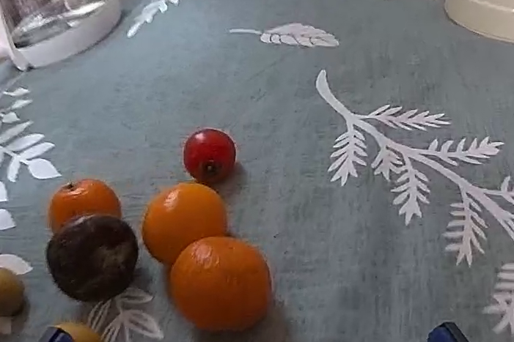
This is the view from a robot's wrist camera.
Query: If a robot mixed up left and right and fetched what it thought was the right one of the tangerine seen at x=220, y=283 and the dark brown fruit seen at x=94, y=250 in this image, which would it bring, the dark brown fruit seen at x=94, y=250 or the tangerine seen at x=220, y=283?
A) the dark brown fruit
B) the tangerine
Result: A
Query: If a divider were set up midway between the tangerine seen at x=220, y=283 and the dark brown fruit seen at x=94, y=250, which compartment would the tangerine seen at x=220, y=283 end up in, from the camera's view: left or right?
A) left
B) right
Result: B
